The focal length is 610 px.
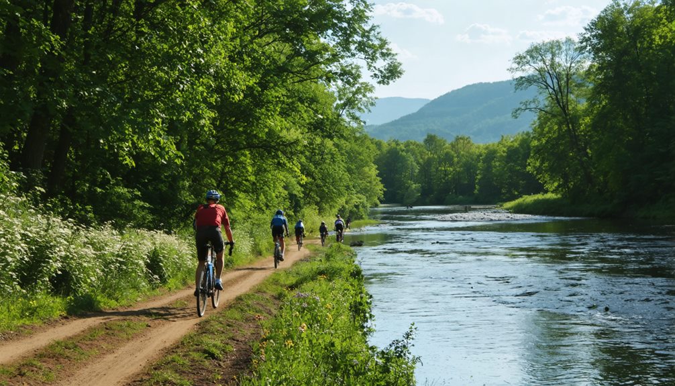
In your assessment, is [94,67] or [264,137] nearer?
[94,67]

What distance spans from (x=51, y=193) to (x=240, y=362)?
9.12 metres

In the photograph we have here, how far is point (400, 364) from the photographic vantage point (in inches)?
349

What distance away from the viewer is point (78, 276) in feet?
38.6

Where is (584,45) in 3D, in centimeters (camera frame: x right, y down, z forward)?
(2405, -1433, 5919)

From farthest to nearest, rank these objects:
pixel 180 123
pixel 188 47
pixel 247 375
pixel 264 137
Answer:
pixel 264 137 → pixel 180 123 → pixel 188 47 → pixel 247 375

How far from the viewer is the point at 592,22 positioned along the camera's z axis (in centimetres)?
5781

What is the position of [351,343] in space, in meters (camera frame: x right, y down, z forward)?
(0.23, 2.54, 10.27)

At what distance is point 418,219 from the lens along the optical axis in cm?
7762

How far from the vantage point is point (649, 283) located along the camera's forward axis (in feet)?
65.5

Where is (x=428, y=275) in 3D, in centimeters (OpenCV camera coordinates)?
(373, 338, 2488)

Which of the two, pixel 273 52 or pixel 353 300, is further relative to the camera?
pixel 273 52

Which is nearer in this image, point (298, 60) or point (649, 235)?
point (298, 60)

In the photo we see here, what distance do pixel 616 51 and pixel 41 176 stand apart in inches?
2162

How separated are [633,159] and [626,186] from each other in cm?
271

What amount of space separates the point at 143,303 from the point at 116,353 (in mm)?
4241

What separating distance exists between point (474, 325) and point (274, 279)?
20.3ft

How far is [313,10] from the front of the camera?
23.8m

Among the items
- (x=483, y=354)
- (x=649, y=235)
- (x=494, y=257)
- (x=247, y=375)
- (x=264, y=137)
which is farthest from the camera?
(x=649, y=235)

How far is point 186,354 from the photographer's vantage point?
905cm

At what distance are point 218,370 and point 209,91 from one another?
11.7 meters

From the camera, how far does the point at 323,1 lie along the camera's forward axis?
939 inches

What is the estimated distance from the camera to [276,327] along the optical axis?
34.8 feet
